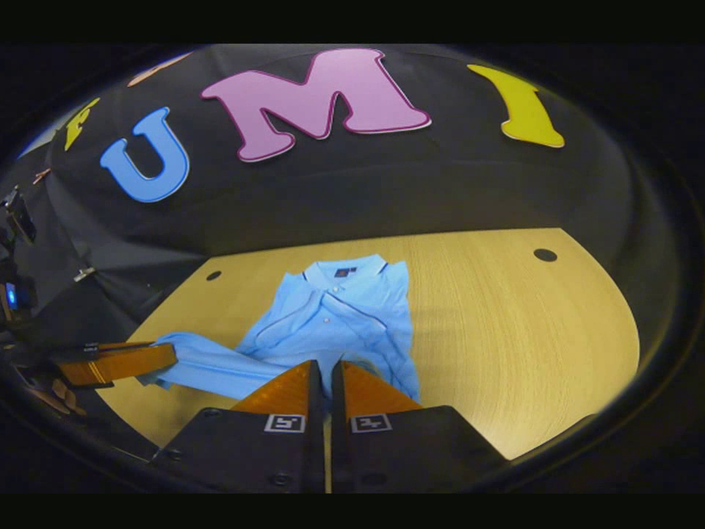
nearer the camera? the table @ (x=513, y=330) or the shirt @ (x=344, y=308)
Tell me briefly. The table is closer to the camera.
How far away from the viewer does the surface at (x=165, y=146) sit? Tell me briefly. 385 mm or so.
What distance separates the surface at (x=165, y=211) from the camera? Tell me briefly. About 528 mm from the camera.
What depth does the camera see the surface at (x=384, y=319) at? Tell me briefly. Roughly 356 mm.
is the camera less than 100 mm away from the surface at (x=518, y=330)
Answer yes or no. No.
